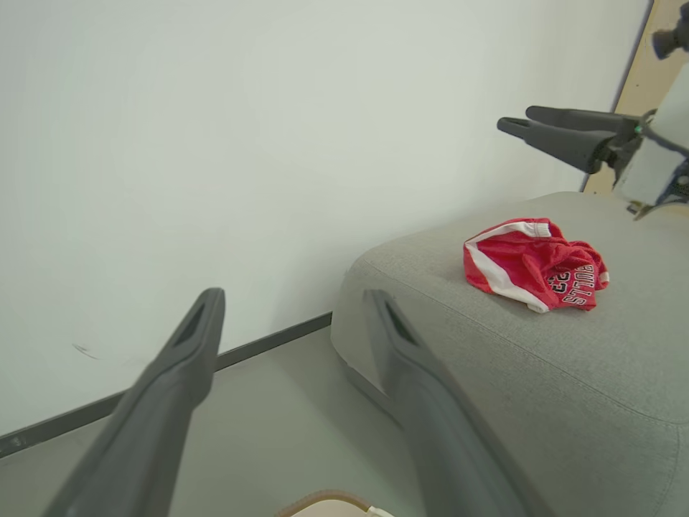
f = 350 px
Need depth of the spot at (25, 412) from the camera.
A) 247mm B) 561mm C) 164mm D) 373mm
B)
Please identify which of the spot at (575, 367) and the spot at (566, 273) is nearest the camera.
A) the spot at (566, 273) B) the spot at (575, 367)
B)
Tell me the distance between the spot at (575, 367) and the spot at (566, 273).
A) 258mm B) 138mm
B)
Which would the camera see as farther away: the spot at (567, 379) or the spot at (326, 139)?
A) the spot at (326, 139) B) the spot at (567, 379)
A)
Estimate the distance from the camera to the spot at (409, 146).
A) 946mm B) 1938mm
A)
The spot at (458, 230) closer than 2000mm to the lens?
A) Yes B) No
A)
Now find how far the spot at (458, 230) is from the spot at (25, 412).
A) 662mm B) 1359mm C) 1948mm D) 949mm
D)
